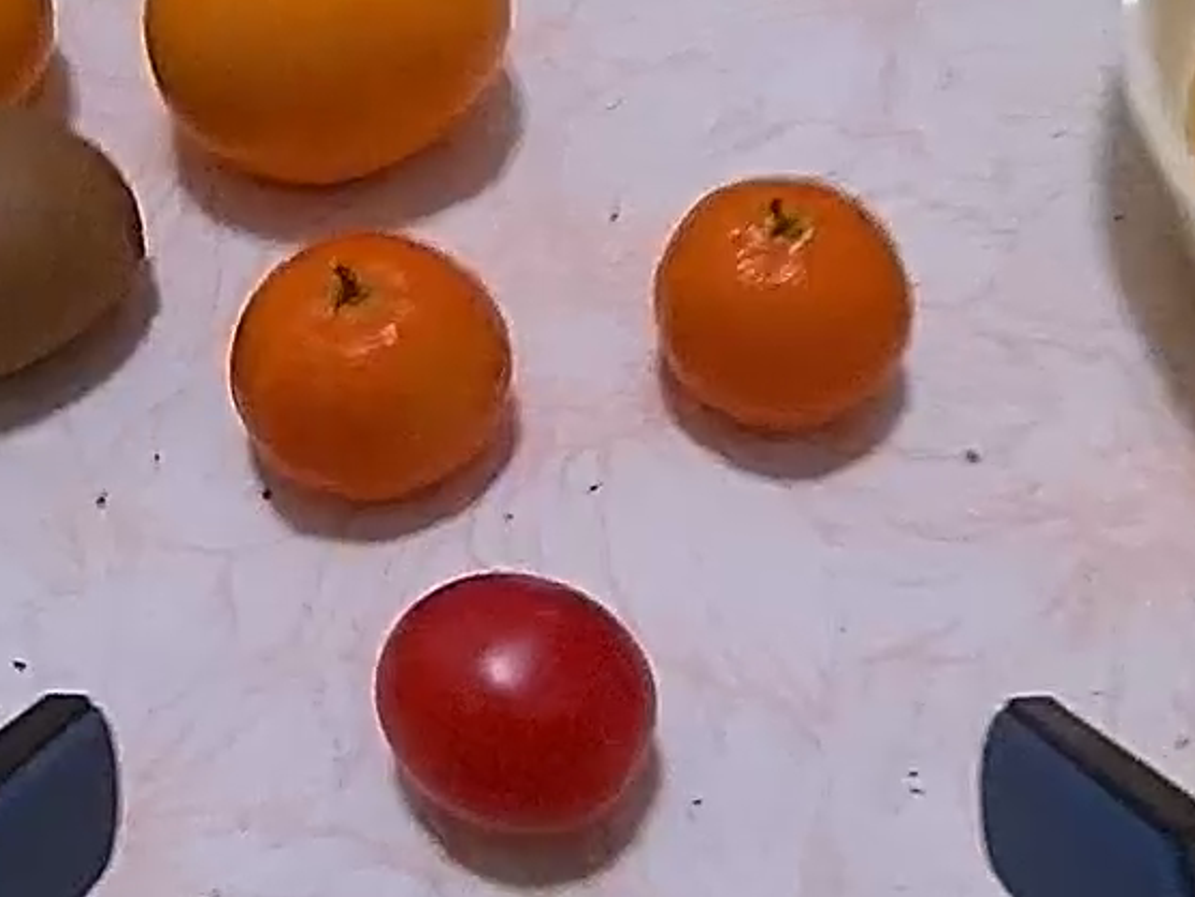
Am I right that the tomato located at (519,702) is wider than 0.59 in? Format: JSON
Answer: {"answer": true}
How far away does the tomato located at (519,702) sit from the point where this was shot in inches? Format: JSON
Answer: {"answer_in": 7.3}
